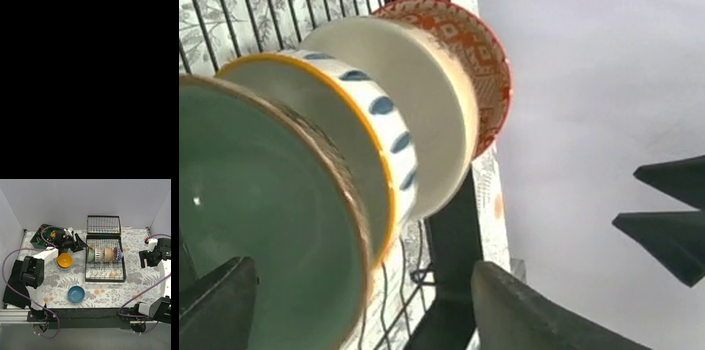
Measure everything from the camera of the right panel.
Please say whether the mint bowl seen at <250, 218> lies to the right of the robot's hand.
No
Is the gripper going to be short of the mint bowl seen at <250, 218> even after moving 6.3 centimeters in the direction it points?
No
